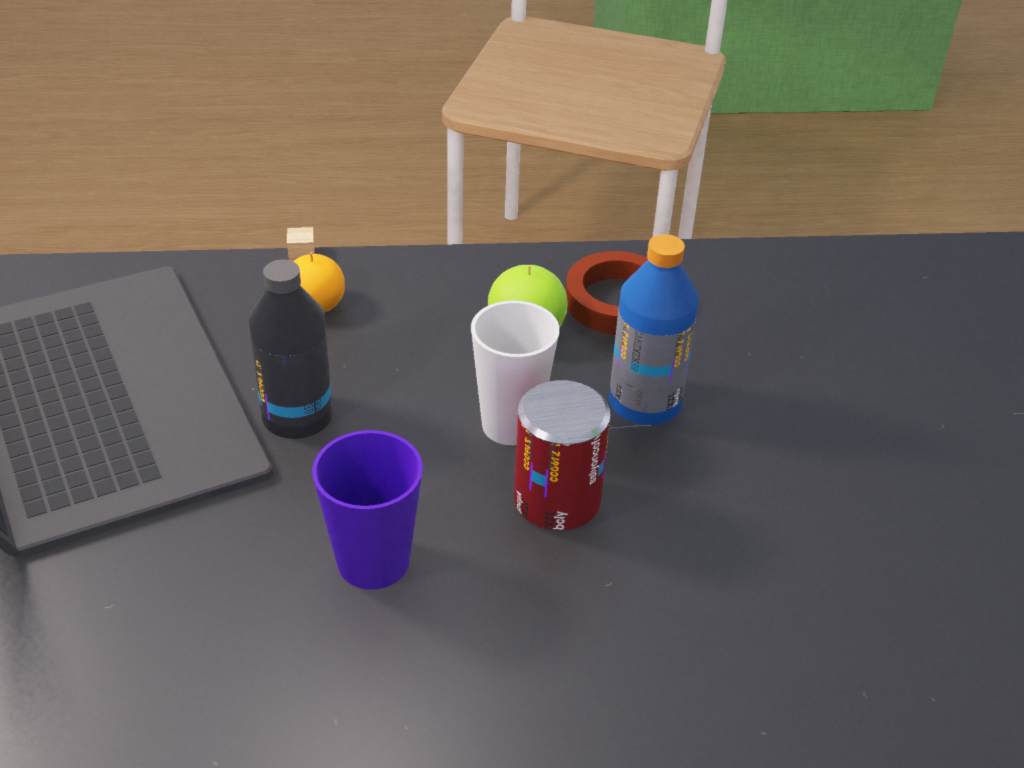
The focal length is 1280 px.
1. Can you tell if the cube located at (300, 242) is closer to the camera than the laptop located at (113, 412)? Format: JSON
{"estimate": false}
2. Tell me the distance between the camera and the bottle located at (290, 355). Give it in metres. Format: JSON
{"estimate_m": 1.08}
3. Can you tell me whether the point at (107, 52) or the cup located at (510, 370) is closer to the camera? Format: JSON
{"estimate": "cup located at (510, 370)"}
